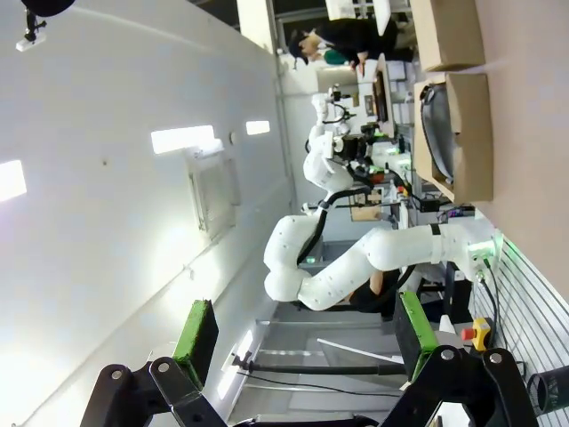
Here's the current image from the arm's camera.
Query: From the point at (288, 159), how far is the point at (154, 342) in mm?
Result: 4749 mm.
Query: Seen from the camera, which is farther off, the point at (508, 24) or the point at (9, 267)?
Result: The point at (9, 267).
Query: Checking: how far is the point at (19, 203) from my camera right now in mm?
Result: 1197 mm.
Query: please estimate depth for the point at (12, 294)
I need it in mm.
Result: 1114 mm.
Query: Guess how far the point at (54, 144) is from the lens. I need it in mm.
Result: 1420 mm.
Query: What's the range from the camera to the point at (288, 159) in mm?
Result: 6303 mm.
